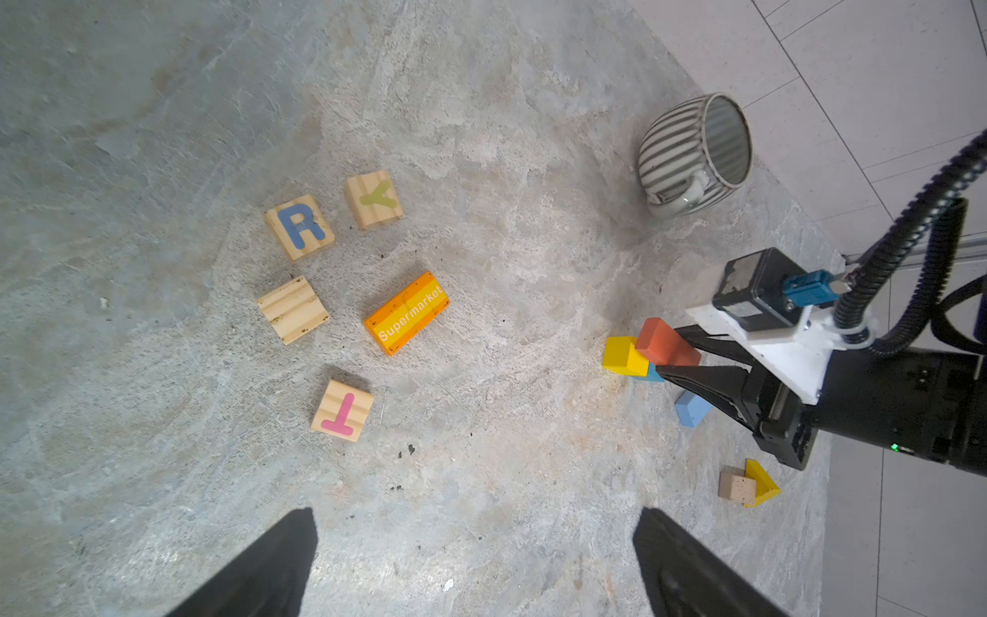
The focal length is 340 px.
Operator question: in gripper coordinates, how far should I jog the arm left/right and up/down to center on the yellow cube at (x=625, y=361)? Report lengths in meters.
0.143 meters right, then 0.083 meters down.

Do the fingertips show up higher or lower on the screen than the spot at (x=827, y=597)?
Higher.

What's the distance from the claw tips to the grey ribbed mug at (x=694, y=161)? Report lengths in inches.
~14.4 inches.

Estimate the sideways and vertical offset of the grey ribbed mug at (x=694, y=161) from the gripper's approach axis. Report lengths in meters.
0.209 meters right, then 0.074 meters up.

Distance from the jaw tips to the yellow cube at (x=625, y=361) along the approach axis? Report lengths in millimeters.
~215 millimeters.

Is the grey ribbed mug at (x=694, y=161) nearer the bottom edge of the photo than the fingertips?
No.

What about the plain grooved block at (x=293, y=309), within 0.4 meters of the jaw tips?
Yes.

